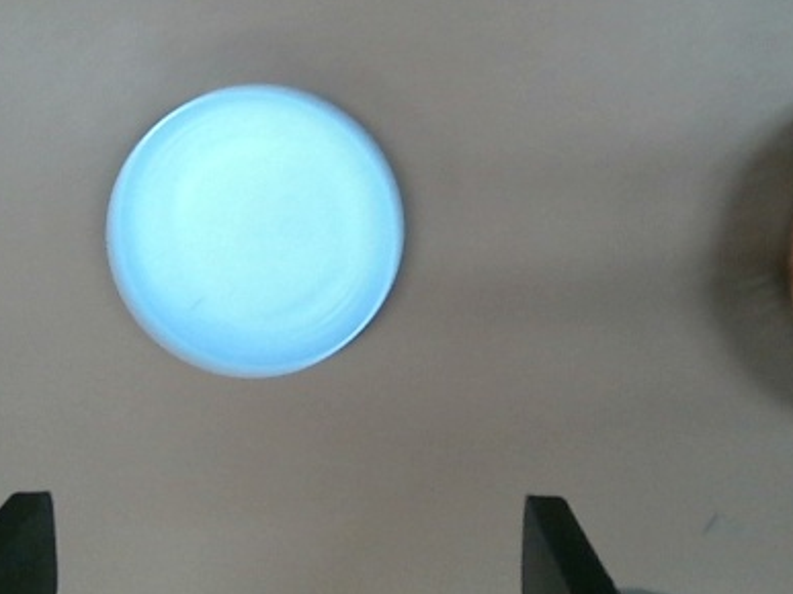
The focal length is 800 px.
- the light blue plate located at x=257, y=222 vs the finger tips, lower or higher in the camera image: higher
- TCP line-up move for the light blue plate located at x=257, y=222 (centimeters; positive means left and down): 4.8, -4.1
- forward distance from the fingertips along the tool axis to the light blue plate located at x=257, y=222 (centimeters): 40.3
